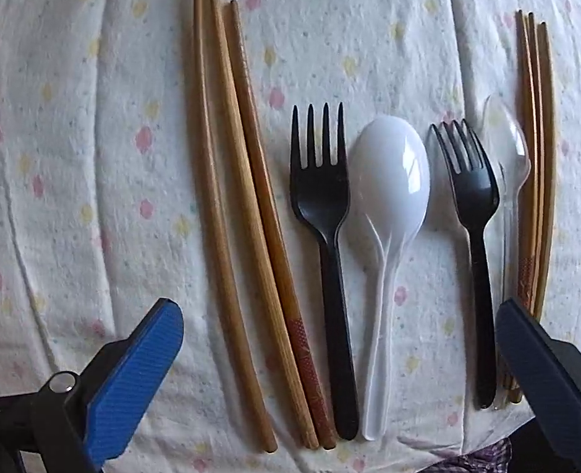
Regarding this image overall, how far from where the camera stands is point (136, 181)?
0.16m

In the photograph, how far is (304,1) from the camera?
155mm

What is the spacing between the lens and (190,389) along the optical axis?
0.17m

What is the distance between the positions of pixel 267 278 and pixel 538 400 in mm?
118

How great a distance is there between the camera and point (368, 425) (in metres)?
0.18

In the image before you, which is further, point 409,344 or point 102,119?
point 409,344

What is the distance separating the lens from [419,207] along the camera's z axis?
6.75 inches

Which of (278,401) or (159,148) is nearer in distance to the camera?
(159,148)

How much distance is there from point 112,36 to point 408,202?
16.1 cm

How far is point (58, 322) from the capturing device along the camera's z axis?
0.16 metres

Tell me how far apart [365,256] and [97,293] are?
127 mm

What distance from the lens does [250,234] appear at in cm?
16.3

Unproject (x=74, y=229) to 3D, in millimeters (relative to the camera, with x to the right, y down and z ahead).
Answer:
(-100, -1, 156)

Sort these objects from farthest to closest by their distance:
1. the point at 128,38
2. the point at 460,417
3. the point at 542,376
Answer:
the point at 460,417
the point at 128,38
the point at 542,376

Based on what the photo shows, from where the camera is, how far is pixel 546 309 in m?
0.19

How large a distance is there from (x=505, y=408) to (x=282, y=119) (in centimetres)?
21.9

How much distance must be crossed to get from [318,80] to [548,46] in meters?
0.15

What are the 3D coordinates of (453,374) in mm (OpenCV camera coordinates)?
(88, 80, 189)

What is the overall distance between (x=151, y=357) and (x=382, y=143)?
13.1cm

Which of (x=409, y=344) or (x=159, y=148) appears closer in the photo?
(x=159, y=148)

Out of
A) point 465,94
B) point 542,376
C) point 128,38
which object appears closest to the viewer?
point 542,376

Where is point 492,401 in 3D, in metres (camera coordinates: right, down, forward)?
(0.119, 0.105, 0.194)

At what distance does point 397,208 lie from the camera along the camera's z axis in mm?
170
